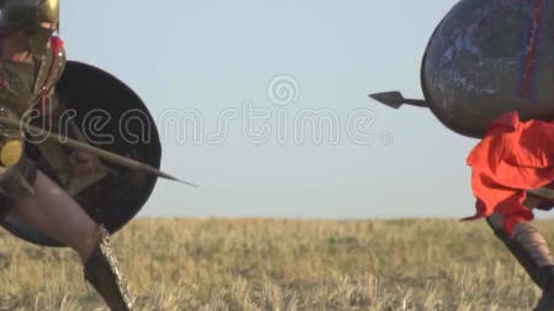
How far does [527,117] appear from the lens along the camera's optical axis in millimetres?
11093

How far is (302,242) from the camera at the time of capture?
30849 mm

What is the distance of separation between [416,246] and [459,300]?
1552 centimetres

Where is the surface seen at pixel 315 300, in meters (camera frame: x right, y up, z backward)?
(0.24, -0.90, -14.85)

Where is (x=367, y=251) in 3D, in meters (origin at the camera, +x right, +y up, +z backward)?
(1.10, -1.17, -29.23)

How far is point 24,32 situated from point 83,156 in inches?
44.0

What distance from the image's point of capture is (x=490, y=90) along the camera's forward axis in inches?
433

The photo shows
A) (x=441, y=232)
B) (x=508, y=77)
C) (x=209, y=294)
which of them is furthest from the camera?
(x=441, y=232)

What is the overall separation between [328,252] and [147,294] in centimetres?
1277

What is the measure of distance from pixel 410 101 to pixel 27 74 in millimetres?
2072

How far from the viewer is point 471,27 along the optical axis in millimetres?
11155

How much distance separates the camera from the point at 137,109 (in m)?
12.6

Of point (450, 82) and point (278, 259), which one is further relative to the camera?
point (278, 259)

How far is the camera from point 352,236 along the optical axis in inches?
1334

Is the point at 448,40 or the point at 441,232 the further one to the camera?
the point at 441,232

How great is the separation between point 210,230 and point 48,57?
2372 centimetres

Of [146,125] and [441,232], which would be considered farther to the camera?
[441,232]

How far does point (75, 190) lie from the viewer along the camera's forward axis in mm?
12628

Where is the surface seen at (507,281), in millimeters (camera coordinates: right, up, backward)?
(1906, -1045, -19793)

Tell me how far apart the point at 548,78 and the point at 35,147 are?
2907 millimetres

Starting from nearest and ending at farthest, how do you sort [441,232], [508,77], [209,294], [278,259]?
[508,77], [209,294], [278,259], [441,232]

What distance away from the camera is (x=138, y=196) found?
12.6 m

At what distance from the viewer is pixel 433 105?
11596 mm
